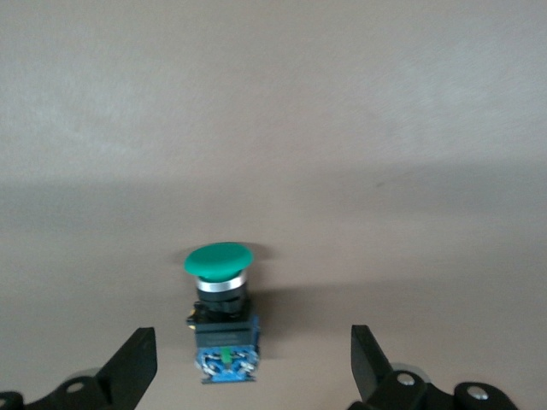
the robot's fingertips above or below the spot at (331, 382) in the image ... above
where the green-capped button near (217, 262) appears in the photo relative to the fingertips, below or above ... above
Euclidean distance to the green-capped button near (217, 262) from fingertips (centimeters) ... 4.3
